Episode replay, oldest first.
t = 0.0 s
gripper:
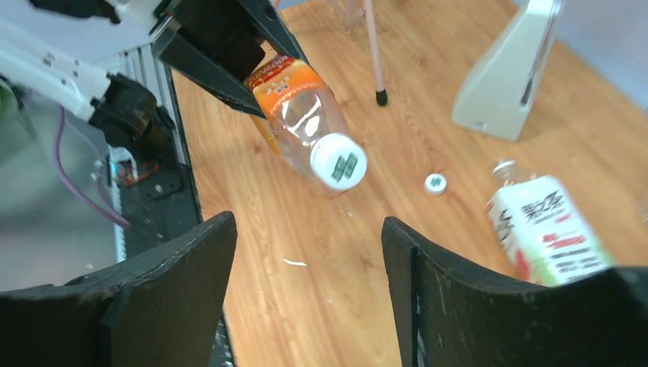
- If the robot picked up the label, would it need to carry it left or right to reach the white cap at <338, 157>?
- left
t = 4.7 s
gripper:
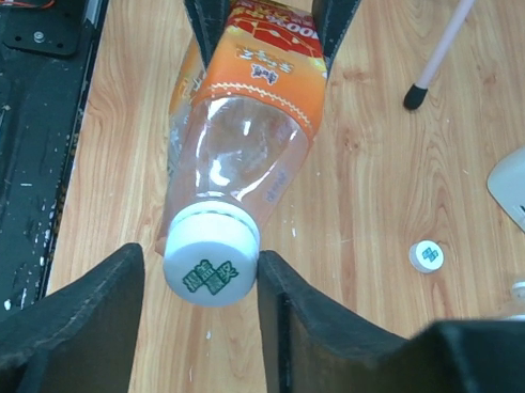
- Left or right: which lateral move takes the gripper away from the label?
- left
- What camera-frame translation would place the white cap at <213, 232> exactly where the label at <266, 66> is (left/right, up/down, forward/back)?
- right by 2 cm, up by 6 cm, forward by 3 cm
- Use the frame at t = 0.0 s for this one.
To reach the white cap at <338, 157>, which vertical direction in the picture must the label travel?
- up
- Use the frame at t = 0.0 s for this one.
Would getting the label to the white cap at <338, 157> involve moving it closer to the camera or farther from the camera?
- closer
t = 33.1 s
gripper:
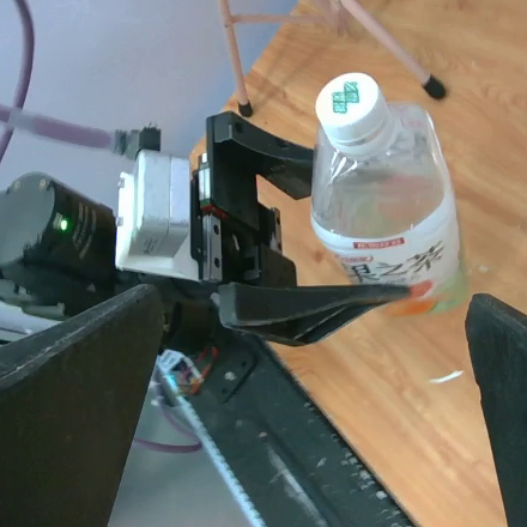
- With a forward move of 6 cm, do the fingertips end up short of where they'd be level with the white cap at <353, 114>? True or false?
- true
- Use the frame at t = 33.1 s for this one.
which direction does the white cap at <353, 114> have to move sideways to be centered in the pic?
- left
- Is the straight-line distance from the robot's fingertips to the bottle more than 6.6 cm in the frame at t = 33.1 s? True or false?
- true
